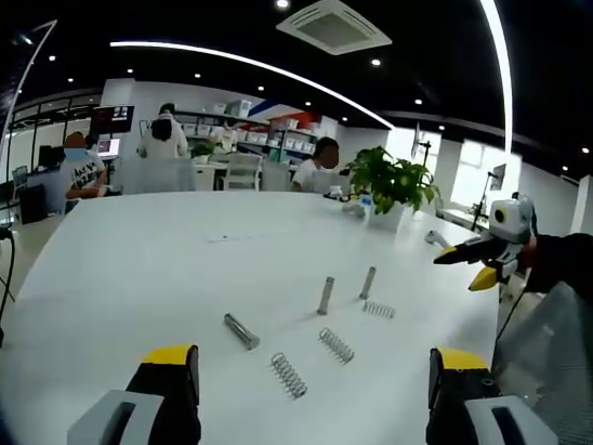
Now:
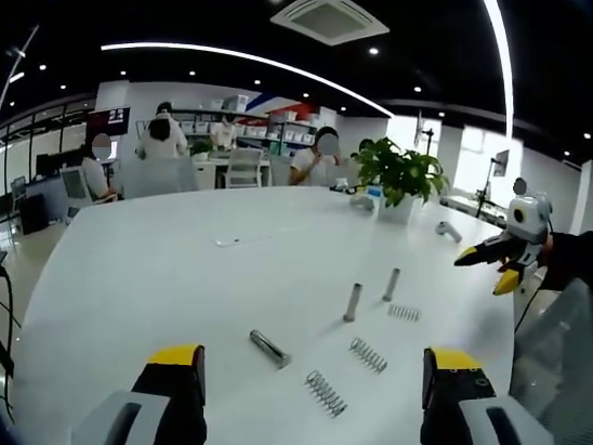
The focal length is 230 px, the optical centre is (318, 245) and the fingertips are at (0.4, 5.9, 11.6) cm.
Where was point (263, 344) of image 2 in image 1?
[235, 328]
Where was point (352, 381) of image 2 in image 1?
[318, 368]
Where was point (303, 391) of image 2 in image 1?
[268, 372]
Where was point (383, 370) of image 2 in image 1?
[350, 361]
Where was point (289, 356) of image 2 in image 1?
[257, 339]
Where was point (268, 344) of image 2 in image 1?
[240, 328]
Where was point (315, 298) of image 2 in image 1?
[292, 292]
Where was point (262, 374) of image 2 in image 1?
[231, 353]
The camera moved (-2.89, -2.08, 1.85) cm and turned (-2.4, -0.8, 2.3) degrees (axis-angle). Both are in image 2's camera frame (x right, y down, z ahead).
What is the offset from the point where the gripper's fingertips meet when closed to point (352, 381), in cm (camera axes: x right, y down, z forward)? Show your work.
Match in image 1: (318, 368)
Lens distortion: too large to triangulate
Depth by eye ≈ 21.4 cm
Right of the camera ≈ 3.7 cm
Down from the camera ≈ 14.6 cm
From the fingertips = (right, down, depth) - fingertips = (3.7, 14.6, 21.4) - (0.4, 5.9, 11.6) = (3.3, 8.7, 9.8) cm
Would closing now pinch that exact spot? no
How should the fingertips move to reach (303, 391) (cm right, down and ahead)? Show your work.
Match in image 1: (268, 372)
Lens distortion: too large to triangulate
Depth by eye ≈ 19.6 cm
Right of the camera ≈ -1.5 cm
Down from the camera ≈ 14.6 cm
From the fingertips = (right, down, depth) - fingertips = (-1.5, 14.6, 19.6) - (0.4, 5.9, 11.6) = (-1.9, 8.7, 8.0) cm
Would closing now pinch that exact spot? no
